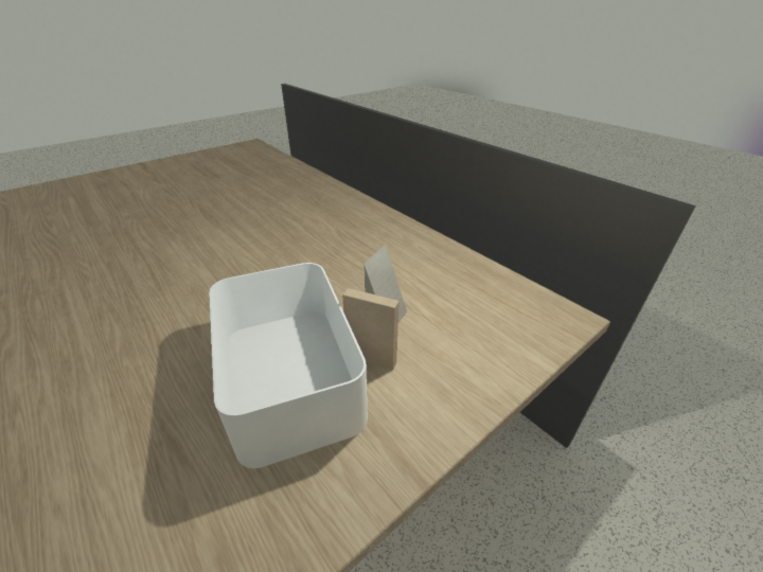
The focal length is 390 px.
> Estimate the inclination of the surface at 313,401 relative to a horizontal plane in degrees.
90
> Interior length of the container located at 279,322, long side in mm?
301
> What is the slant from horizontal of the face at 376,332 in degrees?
90
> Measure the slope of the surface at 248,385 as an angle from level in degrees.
0
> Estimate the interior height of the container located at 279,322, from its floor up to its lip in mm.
124
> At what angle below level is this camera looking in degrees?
37
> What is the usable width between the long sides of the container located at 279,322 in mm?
197
